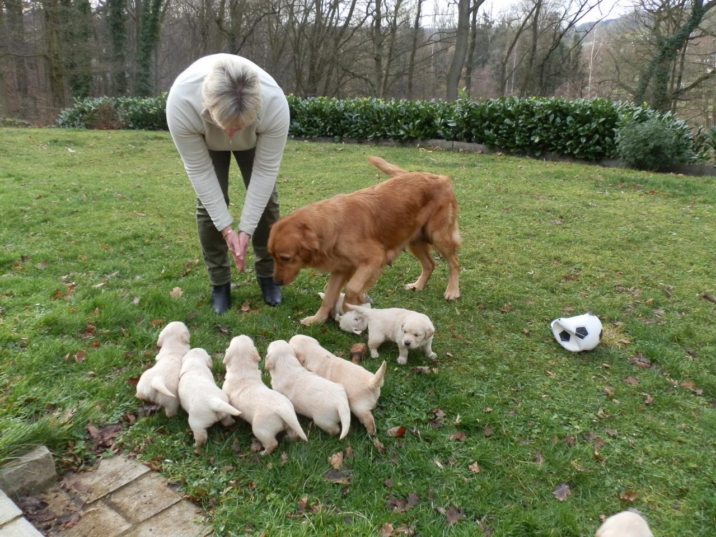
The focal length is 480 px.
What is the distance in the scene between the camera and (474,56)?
37.2m

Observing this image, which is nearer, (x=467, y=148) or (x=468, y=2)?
(x=467, y=148)

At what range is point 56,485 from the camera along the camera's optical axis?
266cm

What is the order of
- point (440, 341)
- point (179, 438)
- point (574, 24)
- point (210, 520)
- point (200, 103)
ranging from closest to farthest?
point (210, 520) → point (179, 438) → point (200, 103) → point (440, 341) → point (574, 24)

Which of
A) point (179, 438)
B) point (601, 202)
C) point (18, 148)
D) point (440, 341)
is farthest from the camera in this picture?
point (18, 148)

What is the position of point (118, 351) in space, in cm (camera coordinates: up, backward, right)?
(-66, -380, -189)

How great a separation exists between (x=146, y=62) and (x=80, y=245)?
86.8 ft

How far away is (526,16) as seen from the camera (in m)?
30.6

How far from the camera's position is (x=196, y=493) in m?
2.64

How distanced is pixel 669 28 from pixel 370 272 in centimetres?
2712

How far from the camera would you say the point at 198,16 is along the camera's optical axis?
1213 inches

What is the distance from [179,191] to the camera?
9.51 m

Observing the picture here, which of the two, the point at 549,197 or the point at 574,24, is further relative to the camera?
the point at 574,24

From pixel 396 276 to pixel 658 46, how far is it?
23542 millimetres

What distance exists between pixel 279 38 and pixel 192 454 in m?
33.5

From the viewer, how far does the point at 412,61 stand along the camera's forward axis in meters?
31.1

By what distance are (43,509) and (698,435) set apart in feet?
13.3

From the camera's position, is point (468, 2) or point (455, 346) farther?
point (468, 2)

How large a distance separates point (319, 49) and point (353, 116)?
54.7ft

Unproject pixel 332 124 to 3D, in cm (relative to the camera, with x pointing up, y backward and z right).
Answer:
(511, -1705, -89)

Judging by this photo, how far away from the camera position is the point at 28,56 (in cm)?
2345

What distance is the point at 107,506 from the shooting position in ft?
8.30

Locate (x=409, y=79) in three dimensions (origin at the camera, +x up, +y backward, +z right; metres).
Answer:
(12.55, -31.81, 3.42)
